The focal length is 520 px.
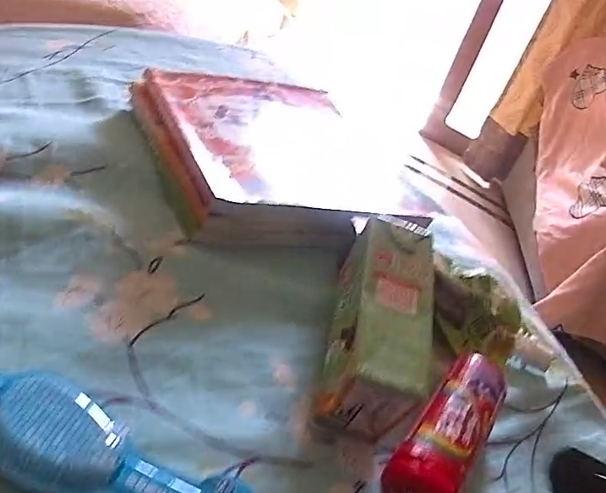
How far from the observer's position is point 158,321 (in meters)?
0.222

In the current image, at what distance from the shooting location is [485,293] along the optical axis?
1.014 feet

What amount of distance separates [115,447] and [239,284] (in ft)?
0.384

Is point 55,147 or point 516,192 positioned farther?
point 516,192

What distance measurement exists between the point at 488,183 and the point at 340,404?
2.080 meters

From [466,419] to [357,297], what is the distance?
72 mm

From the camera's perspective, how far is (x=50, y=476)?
139mm

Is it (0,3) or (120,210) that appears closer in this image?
(120,210)

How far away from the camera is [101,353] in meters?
0.197

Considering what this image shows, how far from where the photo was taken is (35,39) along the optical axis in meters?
0.445

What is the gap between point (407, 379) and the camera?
0.613ft

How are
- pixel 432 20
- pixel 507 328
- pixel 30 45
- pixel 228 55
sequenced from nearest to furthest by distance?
pixel 507 328
pixel 30 45
pixel 228 55
pixel 432 20

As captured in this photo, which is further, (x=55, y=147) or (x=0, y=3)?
(x=0, y=3)

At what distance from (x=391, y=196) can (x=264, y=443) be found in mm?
200

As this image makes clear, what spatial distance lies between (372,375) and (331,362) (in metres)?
0.040

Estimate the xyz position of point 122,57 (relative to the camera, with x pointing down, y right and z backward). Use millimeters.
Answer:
(-187, -160, -457)

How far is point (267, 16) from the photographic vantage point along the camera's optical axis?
171.7 cm

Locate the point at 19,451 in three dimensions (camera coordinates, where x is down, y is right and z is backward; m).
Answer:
(0.063, -0.090, -0.138)

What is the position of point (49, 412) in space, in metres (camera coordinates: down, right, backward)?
(0.054, -0.084, -0.153)

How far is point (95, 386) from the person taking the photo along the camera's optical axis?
18.4cm

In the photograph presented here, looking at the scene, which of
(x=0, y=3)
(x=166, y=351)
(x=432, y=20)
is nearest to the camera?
(x=166, y=351)

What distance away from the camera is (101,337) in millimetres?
203

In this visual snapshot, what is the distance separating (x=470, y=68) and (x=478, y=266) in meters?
2.010
